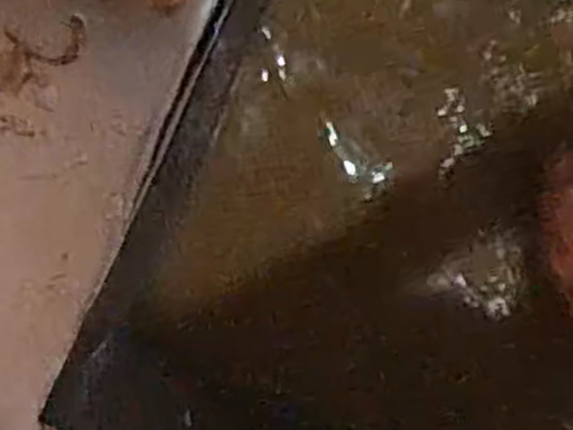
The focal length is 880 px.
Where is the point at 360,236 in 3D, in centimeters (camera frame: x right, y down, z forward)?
(4.1, 1.2, 49.8)

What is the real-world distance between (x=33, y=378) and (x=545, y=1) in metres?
0.341

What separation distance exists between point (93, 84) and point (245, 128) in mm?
192

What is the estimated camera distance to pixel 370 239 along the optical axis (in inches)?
19.64

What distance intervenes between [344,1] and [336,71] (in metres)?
0.038

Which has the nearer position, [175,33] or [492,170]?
[175,33]

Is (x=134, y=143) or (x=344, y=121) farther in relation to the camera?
(x=344, y=121)

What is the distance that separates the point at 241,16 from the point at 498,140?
0.158m

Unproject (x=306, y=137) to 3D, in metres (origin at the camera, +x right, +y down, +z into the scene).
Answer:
(0.011, -0.043, 0.491)

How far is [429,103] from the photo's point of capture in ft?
1.633

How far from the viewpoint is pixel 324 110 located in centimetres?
49.3

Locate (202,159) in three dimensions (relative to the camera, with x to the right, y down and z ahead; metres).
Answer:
(-0.045, -0.030, 0.470)

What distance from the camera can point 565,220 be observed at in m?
0.484

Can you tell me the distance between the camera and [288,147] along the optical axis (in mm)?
489

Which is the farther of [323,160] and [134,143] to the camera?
[323,160]

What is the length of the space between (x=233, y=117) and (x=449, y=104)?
0.122m

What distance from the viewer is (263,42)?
1.566ft

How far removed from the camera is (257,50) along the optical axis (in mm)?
476

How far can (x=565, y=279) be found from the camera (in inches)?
18.52

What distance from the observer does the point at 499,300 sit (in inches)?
19.67

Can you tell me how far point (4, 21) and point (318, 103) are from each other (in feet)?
0.766
